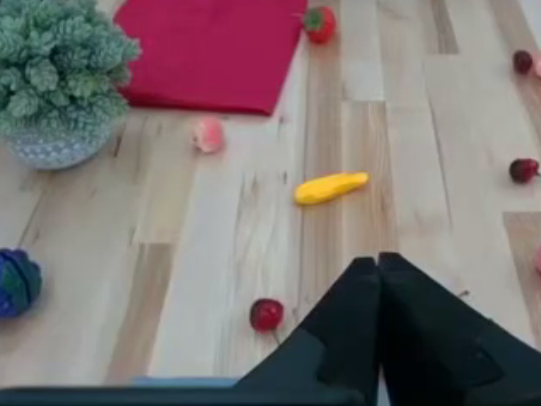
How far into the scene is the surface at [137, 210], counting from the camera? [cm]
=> 48.0 centimeters
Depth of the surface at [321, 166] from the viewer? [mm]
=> 497 millimeters
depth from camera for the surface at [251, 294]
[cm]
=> 41.6 centimeters
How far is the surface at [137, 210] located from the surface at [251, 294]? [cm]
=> 13.2 centimeters
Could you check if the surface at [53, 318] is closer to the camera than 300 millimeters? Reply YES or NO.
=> NO
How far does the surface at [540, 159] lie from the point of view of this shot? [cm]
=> 47.8 centimeters
